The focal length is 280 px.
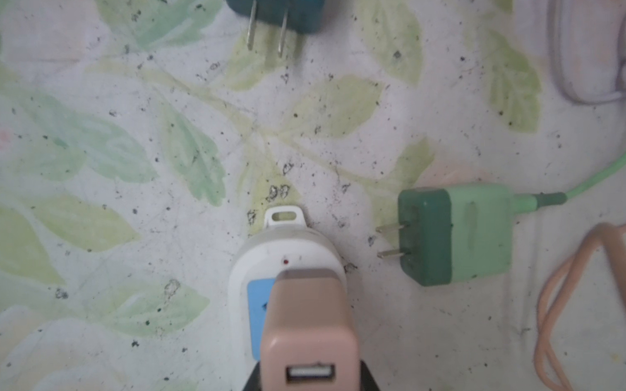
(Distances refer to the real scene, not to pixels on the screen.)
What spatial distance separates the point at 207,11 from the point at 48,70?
0.072 metres

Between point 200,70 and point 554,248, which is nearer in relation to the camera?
point 200,70

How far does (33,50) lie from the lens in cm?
12.2

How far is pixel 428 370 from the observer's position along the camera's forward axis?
0.155 m

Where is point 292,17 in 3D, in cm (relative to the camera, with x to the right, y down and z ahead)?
(-0.9, -6.9, 12.2)

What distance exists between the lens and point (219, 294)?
0.453 feet

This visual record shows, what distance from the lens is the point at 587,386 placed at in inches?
6.65

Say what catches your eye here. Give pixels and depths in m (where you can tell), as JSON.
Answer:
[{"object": "green charger", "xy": [459, 234], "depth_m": 0.122}, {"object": "plug", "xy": [309, 325], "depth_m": 0.066}, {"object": "pink cable", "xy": [543, 341]}]

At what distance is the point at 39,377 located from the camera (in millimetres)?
131

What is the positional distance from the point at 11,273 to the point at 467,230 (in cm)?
21.0

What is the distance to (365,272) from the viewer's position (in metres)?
0.146

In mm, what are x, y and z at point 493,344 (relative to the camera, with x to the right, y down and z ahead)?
(107, 83, 159)

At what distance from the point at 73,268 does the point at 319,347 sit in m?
0.133

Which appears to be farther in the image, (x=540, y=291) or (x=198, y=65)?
(x=540, y=291)

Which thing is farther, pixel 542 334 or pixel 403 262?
pixel 542 334

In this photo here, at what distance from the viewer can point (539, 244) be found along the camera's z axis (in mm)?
157

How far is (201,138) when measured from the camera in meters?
0.132

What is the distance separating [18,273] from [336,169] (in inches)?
6.20
